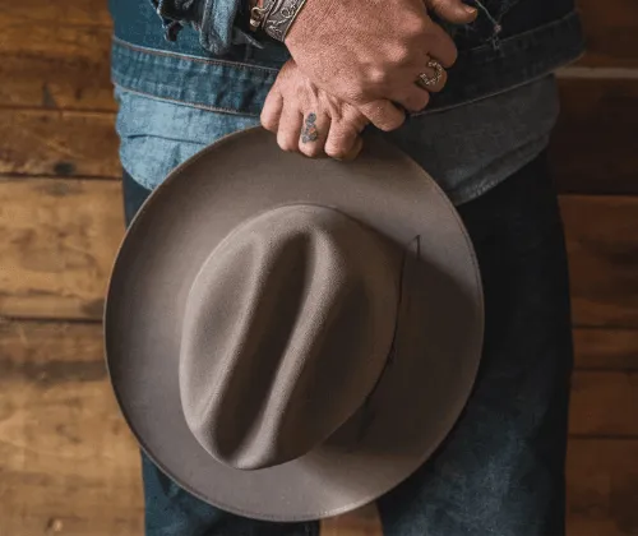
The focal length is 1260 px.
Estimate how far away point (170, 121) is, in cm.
112.3
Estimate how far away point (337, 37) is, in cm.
98.3
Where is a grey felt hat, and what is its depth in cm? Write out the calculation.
Pixel: (292, 327)
Edges: (181, 484), (411, 162)
Apparent span = sqrt((411 - 181)**2 + (484 - 162)**2) = 396 px
Real span ~ 35.5 cm
Depth = focal length * real span / apparent span = 1260 * 35.5 / 396 = 113.0 cm
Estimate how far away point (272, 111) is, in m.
1.068
